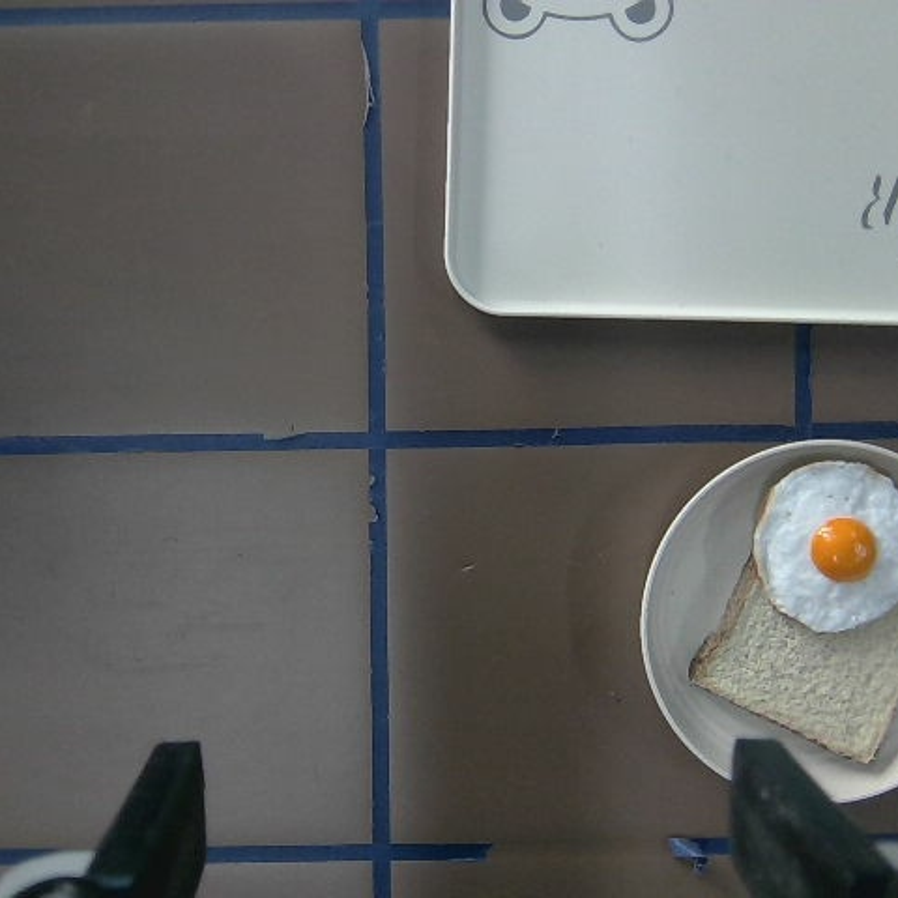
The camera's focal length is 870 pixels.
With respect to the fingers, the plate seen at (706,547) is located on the right.
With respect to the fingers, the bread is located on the right.
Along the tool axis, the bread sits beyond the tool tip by 307mm.
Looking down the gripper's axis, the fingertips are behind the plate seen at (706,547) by 326mm.
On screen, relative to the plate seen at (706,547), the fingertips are lower.
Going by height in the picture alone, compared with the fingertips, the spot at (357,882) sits lower.
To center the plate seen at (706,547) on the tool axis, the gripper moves 164mm right and 31mm down.
